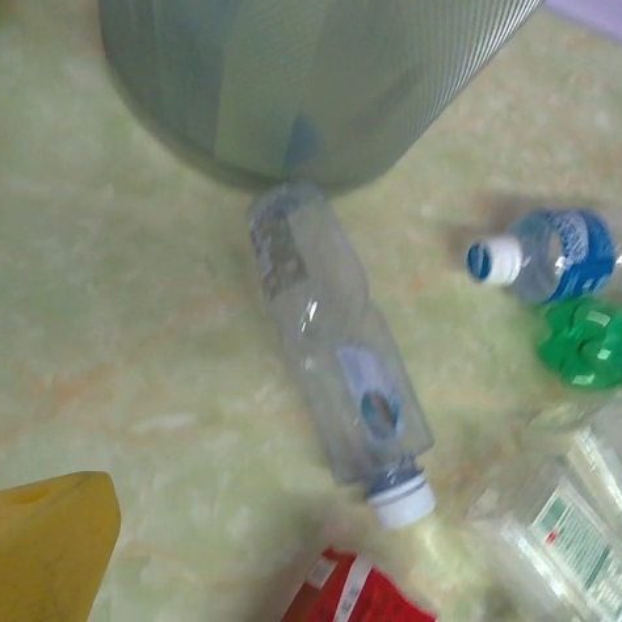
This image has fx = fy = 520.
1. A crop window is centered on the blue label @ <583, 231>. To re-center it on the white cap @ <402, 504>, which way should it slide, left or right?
left
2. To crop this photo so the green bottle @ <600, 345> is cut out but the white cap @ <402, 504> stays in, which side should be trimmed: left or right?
right
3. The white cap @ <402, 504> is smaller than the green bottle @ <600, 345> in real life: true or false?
true
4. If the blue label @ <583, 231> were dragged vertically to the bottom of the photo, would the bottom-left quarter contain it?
no
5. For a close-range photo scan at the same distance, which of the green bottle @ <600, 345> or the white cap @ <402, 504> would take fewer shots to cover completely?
the white cap
